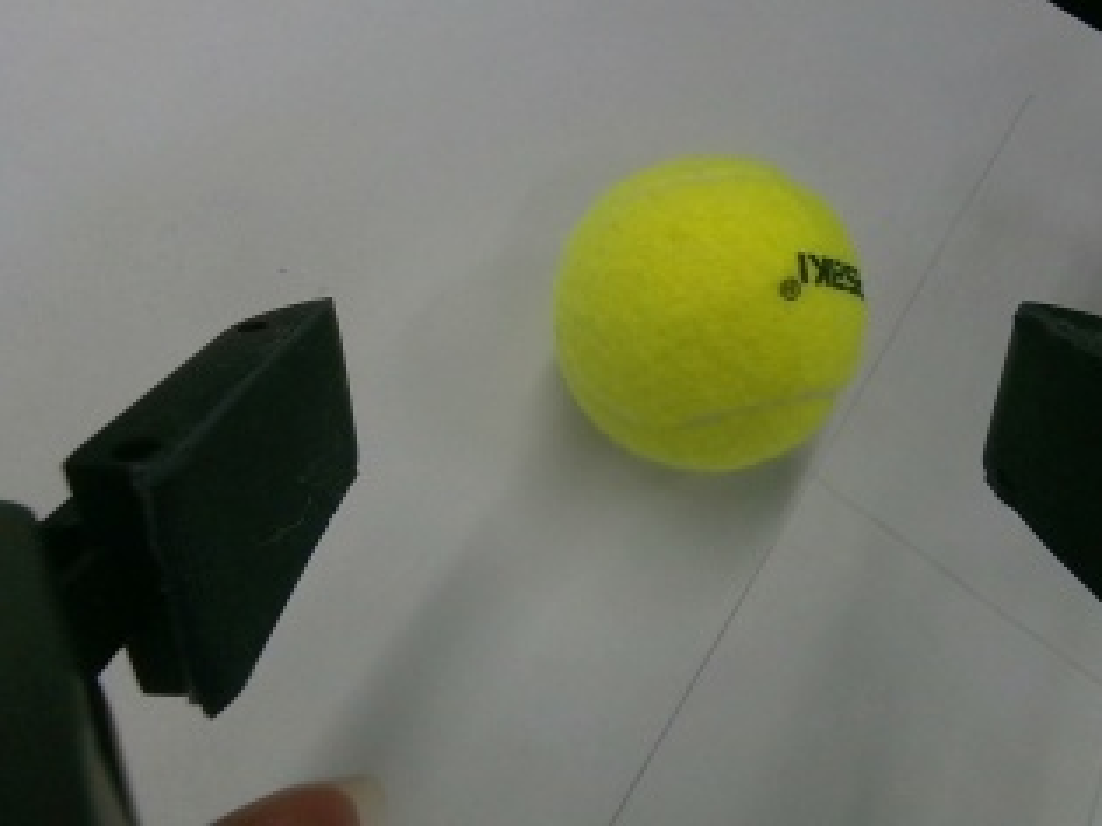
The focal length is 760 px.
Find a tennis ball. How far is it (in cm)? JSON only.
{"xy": [711, 313], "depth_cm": 13.5}
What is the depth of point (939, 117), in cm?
26.5
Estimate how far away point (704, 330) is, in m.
0.14
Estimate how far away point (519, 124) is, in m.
0.22
